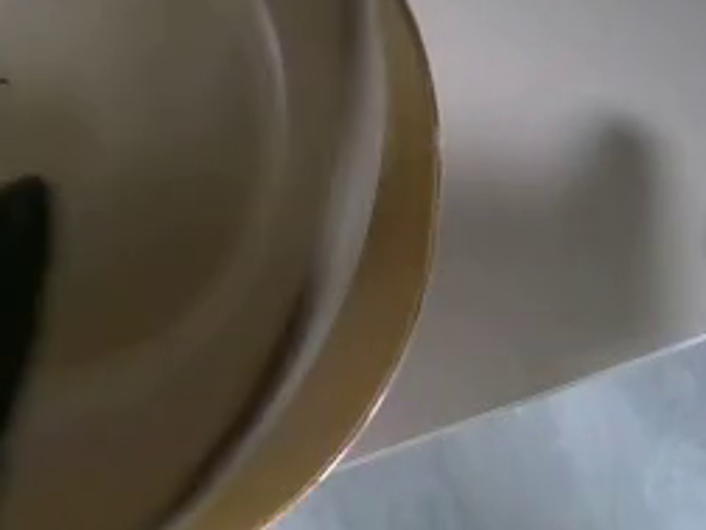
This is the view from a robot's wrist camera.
**Question:** please estimate depth for point (x=79, y=7)
**Answer:** Somewhere near 0.160 m.

**Question:** What is the distance between the camera and point (x=670, y=284)?
**Answer:** Roughly 0.172 m.

**Question:** How much distance separates the camera from point (x=556, y=270)?
**Answer:** Maybe 0.180 m.

**Question:** what's the real distance point (x=670, y=284) to point (x=547, y=214)
**Answer:** Straight line: 0.026 m.

**Question:** What is the depth value of point (x=682, y=234)?
**Answer:** About 0.172 m.

